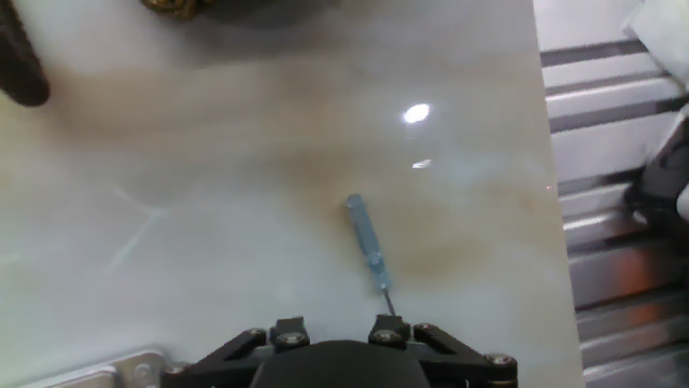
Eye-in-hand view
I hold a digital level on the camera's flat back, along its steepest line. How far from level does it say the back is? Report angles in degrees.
12
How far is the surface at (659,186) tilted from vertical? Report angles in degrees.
2
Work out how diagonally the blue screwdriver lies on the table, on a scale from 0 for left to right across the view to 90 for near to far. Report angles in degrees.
70
